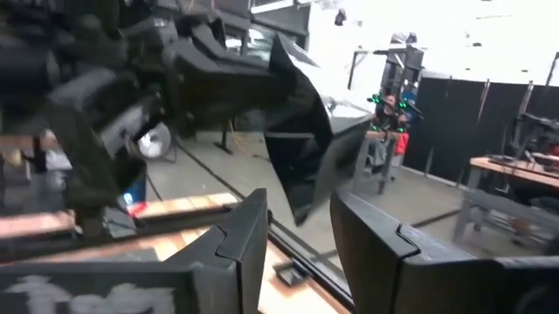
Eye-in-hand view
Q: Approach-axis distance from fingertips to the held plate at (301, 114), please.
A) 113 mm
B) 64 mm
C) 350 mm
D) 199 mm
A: B
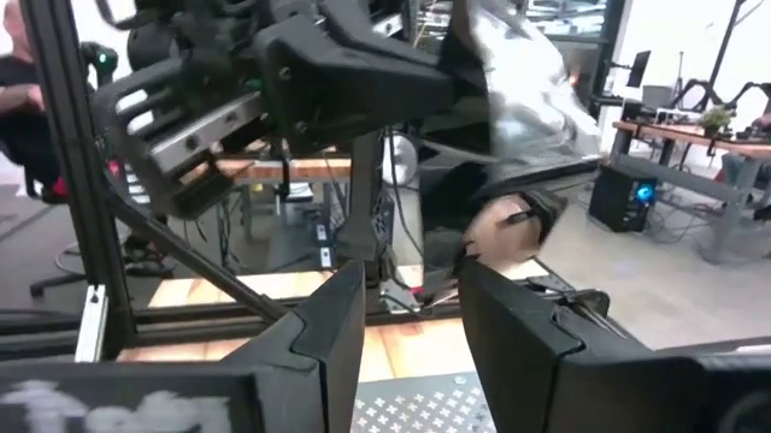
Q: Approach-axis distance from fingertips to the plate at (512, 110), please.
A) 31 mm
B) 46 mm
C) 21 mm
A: B
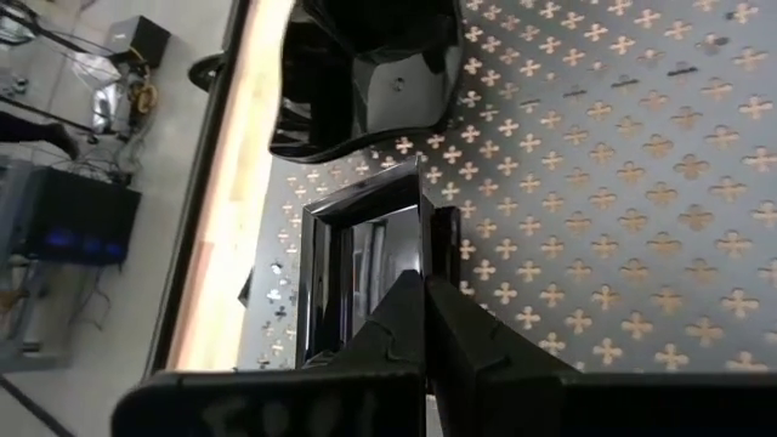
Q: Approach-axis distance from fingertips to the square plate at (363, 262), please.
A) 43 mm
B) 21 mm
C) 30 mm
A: A
